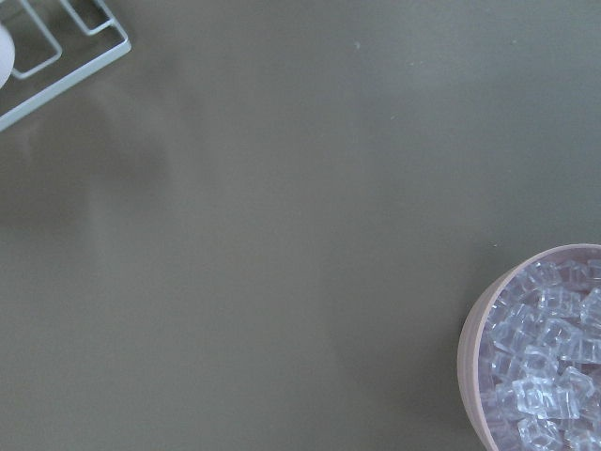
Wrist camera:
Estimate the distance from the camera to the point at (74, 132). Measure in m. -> 0.412 m
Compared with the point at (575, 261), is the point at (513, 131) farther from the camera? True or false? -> true
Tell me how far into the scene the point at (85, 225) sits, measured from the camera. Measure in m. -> 0.387 m
